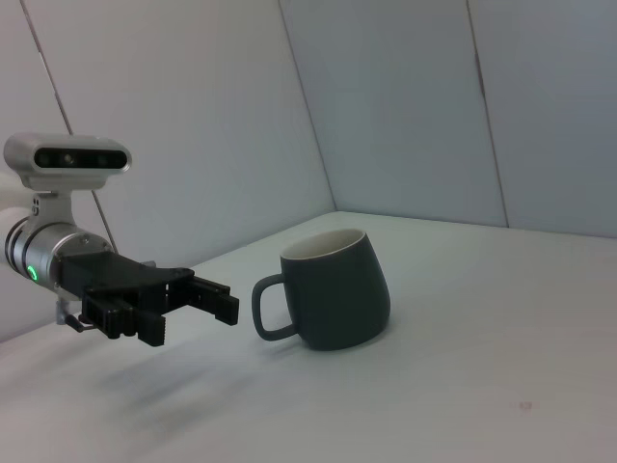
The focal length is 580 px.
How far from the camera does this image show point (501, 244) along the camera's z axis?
660 mm

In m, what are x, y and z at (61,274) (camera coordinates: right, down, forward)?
(-0.204, 0.033, 0.474)

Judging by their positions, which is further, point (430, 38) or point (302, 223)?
point (302, 223)

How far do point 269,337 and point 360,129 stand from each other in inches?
17.55

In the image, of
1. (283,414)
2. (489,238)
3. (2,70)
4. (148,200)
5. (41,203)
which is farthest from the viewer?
(148,200)

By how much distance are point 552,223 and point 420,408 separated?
0.338 m

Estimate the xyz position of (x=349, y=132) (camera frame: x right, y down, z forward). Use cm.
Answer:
(5.5, -15.9, 92.3)

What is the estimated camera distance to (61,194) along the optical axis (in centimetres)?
50.6

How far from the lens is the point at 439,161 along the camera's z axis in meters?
0.764

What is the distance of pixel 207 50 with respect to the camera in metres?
0.920

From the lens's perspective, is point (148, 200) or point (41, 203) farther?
point (148, 200)

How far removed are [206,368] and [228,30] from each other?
593 millimetres

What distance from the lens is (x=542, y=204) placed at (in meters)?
0.648

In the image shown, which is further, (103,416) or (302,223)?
(302,223)

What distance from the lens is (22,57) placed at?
798 mm

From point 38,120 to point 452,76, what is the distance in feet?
1.836

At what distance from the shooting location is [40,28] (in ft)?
2.640

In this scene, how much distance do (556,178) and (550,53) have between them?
129mm

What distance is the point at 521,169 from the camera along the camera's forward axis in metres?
0.654

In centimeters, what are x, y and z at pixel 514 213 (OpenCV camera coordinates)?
(23.3, -2.2, 68.6)

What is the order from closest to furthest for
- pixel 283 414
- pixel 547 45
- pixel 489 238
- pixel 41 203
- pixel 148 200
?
pixel 283 414 → pixel 41 203 → pixel 547 45 → pixel 489 238 → pixel 148 200

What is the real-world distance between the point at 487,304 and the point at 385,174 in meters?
0.391

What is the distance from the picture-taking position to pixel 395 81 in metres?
0.780
